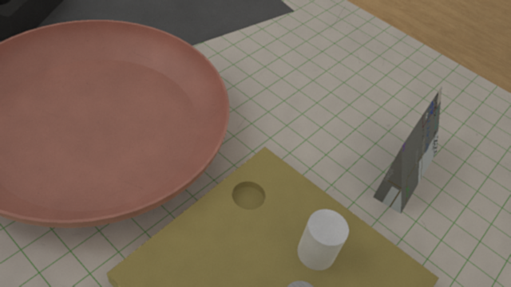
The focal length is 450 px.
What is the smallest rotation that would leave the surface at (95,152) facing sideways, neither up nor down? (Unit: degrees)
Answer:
90
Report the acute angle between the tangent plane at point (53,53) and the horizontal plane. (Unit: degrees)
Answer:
35
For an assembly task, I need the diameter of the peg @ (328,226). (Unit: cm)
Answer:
2.7
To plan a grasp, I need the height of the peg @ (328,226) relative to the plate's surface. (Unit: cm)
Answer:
3.6
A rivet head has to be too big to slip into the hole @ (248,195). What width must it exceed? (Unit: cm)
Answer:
2.6
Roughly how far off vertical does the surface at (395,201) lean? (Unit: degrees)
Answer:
0
